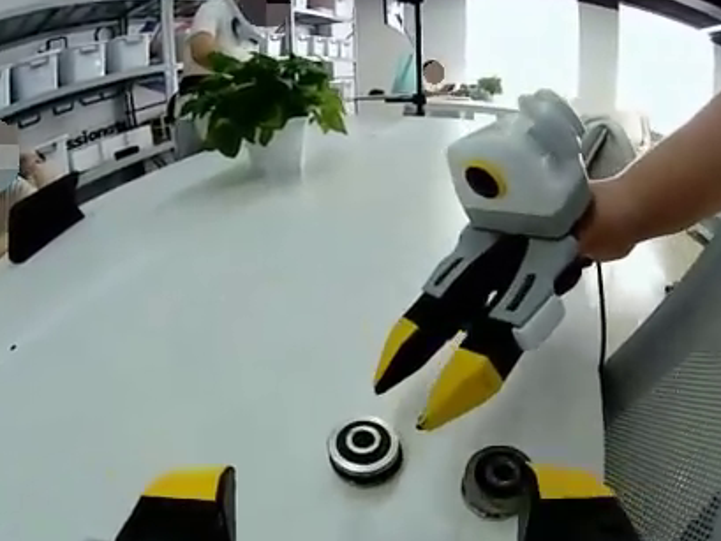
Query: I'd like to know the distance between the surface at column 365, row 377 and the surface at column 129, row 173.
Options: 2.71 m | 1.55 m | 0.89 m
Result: 2.71 m
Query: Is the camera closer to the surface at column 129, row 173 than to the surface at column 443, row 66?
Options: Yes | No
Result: Yes
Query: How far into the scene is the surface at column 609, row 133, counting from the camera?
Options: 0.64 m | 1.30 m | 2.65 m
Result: 0.64 m
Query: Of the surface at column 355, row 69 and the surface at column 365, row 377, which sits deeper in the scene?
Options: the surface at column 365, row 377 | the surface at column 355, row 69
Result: the surface at column 355, row 69
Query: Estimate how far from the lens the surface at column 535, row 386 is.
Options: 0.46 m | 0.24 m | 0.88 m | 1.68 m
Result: 0.24 m
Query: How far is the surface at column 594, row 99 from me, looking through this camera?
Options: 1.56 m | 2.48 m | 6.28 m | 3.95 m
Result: 3.95 m
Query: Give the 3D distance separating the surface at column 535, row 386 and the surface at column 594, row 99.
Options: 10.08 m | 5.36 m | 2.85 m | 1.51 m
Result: 5.36 m
